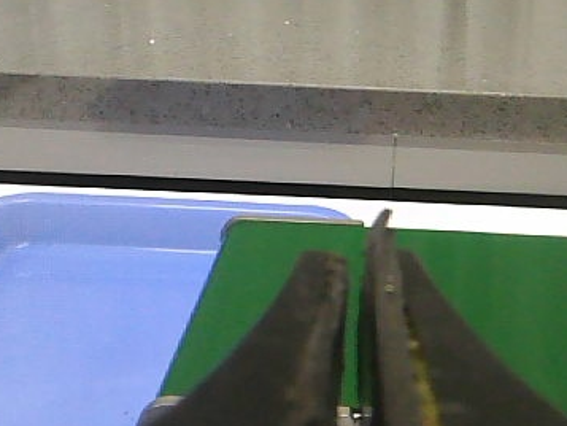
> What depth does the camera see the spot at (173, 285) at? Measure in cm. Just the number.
51.7
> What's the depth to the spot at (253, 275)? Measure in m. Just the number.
0.402
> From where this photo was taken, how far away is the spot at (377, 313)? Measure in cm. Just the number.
9.9
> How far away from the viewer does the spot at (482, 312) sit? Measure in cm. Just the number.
36.9
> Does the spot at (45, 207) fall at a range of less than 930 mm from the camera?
Yes.
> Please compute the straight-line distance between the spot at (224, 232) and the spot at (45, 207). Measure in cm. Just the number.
17.3
